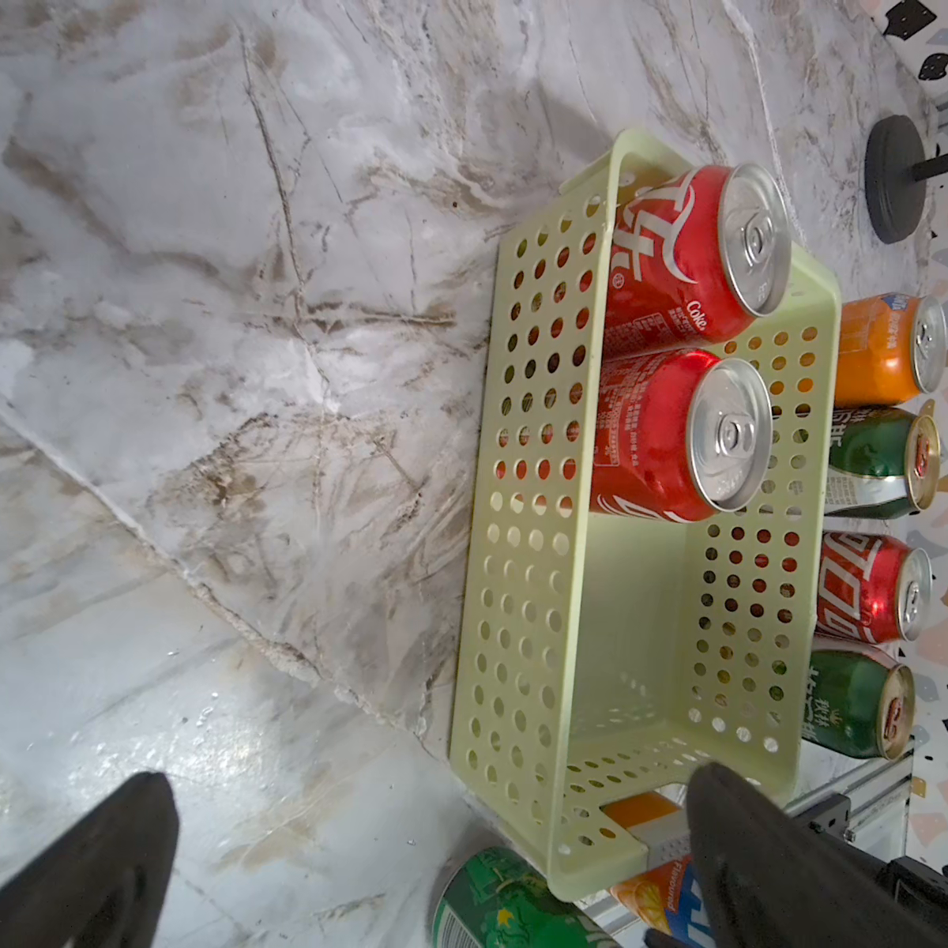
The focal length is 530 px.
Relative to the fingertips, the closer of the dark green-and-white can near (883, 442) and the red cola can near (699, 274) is the red cola can.
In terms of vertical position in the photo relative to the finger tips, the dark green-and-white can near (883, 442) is further up.
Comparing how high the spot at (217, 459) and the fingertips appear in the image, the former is higher.
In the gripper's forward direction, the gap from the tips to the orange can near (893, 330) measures 10 in.
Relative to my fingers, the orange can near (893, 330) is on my right.
